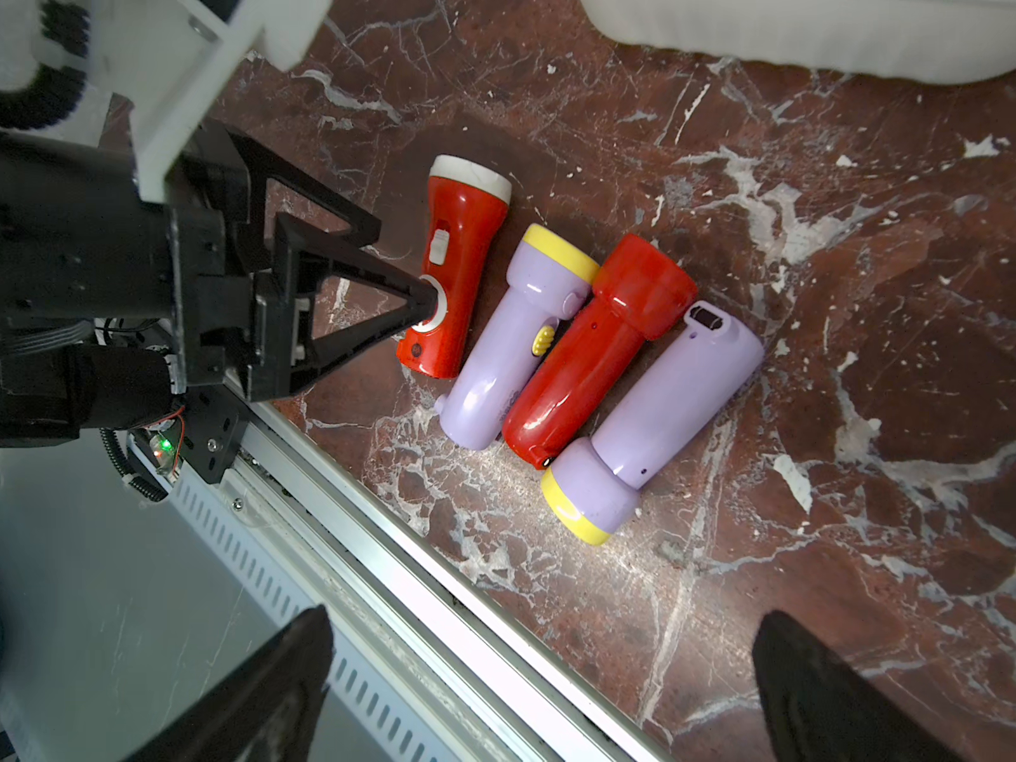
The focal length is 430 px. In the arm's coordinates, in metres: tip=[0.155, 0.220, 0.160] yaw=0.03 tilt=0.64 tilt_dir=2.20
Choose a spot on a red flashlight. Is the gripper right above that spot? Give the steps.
Red flashlight: at (644, 289)
Where the gripper would land: (648, 498)
Offset right in the image ≈ 0.005 m
Offset up in the image ≈ 0.097 m
Image right, in the arm's axes = (cos(yaw), sin(yaw)) = (cos(0.03), sin(0.03)) = (1.000, 0.030)
Image up, in the arm's axes = (-sin(yaw), cos(yaw)) = (-0.030, 1.000)
Move = offset right · image right + offset up · image up = 0.005 · (1.000, 0.030) + 0.097 · (-0.030, 1.000) = (0.002, 0.097) m
New position = tip + move = (0.155, 0.220) + (0.002, 0.097) = (0.157, 0.317) m
Length of the move = √(0.002² + 0.097²) = 0.097 m
Lined up (within 0.02 m)? 0.097 ≥ 0.02, so no
